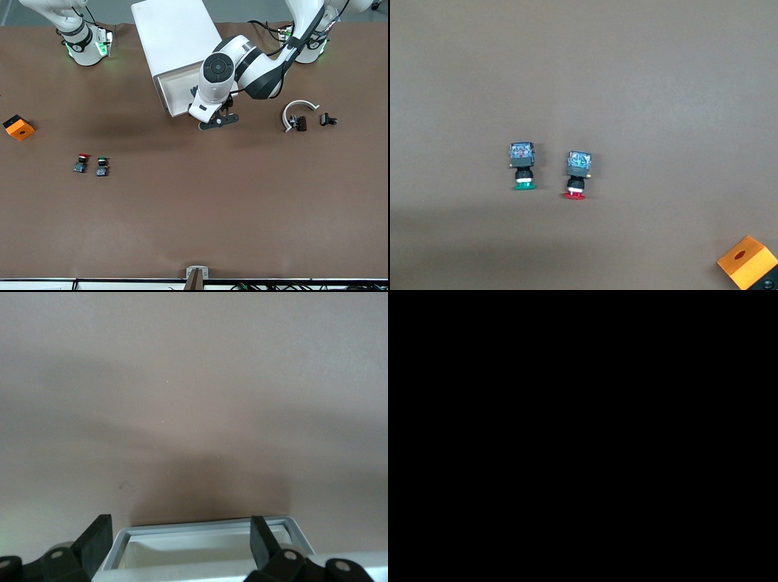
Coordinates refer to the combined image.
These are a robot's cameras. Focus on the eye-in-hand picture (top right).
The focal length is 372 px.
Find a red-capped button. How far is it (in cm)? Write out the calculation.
Pixel: (577, 173)
Edges: (575, 199), (581, 151)
Apparent size = √((581 − 575)² + (199 − 151)²) = 48 px
Actual size ≈ 7.9 cm
Distance from the camera = focal length × actual size / apparent size = 372 × 7.9 / 48 = 61.2 cm
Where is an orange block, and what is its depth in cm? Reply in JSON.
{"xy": [752, 269], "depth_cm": 56.3}
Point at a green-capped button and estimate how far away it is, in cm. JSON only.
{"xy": [523, 164], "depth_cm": 60.9}
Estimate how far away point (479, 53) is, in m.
0.62
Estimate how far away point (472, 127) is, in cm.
63.2
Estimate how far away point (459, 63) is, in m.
0.62
